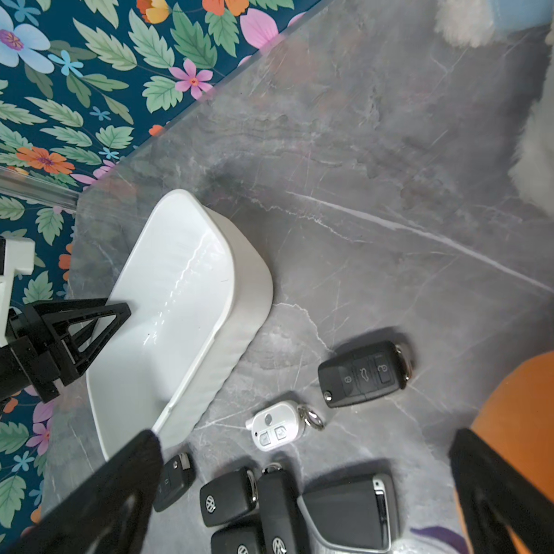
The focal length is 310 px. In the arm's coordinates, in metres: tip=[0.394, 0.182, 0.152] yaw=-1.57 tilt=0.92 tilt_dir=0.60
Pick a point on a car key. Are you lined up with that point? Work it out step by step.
Car key: pixel (361, 376)
Spot straight below the gripper: (425, 400)
Gap right in the image ≈ -0.037 m
Gap up in the image ≈ 0.014 m
Image right, in the arm's axes = (cos(yaw), sin(yaw)) = (cos(-1.57), sin(-1.57)) = (0.001, -1.000)
Image up, in the arm's axes = (-sin(yaw), cos(yaw)) = (1.000, 0.001)
Move = gap right × image right + gap up × image up = -0.037 × (0.001, -1.000) + 0.014 × (1.000, 0.001) = (0.014, 0.037) m
Target = tip + move = (0.394, 0.182) + (0.014, 0.037) = (0.408, 0.219) m
Distance to move = √(0.014² + 0.037²) = 0.040 m
Lined up (within 0.02 m)? 0.040 ≥ 0.02, so no
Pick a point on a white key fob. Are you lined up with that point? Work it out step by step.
White key fob: pixel (278, 424)
Spot straight below the gripper: (425, 400)
Gap right in the image ≈ -0.113 m
Gap up in the image ≈ -0.024 m
Image right, in the arm's axes = (cos(yaw), sin(yaw)) = (cos(-1.57), sin(-1.57)) = (0.001, -1.000)
Image up, in the arm's axes = (-sin(yaw), cos(yaw)) = (1.000, 0.001)
Move = gap right × image right + gap up × image up = -0.113 × (0.001, -1.000) + (-0.024) × (1.000, 0.001) = (-0.024, 0.113) m
Target = tip + move = (0.394, 0.182) + (-0.024, 0.113) = (0.370, 0.295) m
Distance to move = √((-0.024)² + 0.113²) = 0.116 m
Lined up (within 0.02 m)? 0.116 ≥ 0.02, so no
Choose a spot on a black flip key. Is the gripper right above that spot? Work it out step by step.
Black flip key: pixel (228, 495)
Spot straight below the gripper: (425, 400)
Gap right in the image ≈ -0.168 m
Gap up in the image ≈ -0.084 m
Image right, in the arm's axes = (cos(yaw), sin(yaw)) = (cos(-1.57), sin(-1.57)) = (0.001, -1.000)
Image up, in the arm's axes = (-sin(yaw), cos(yaw)) = (1.000, 0.001)
Move = gap right × image right + gap up × image up = -0.168 × (0.001, -1.000) + (-0.084) × (1.000, 0.001) = (-0.084, 0.168) m
Target = tip + move = (0.394, 0.182) + (-0.084, 0.168) = (0.310, 0.350) m
Distance to move = √((-0.084)² + 0.168²) = 0.188 m
Lined up (within 0.02 m)? 0.188 ≥ 0.02, so no
